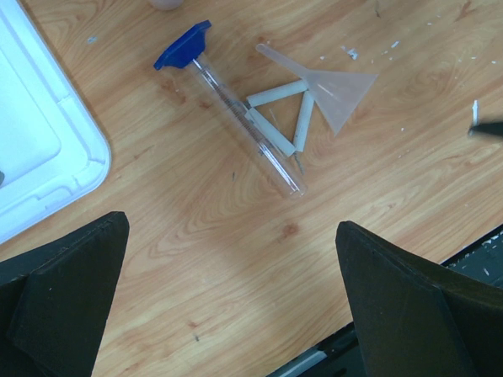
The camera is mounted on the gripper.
- Say how far the tool tip is from the blue cap. Report lengths in cm. Tell me briefly.
- 18.0 cm, roughly.
- Distance the end effector must still advance to draw even with the funnel at <338, 88>? Report lengths in cm. Tell me briefly.
- About 19.9 cm, forward only.
- The funnel at <338, 88>: left or right of the hand? Tell me briefly.
- Right!
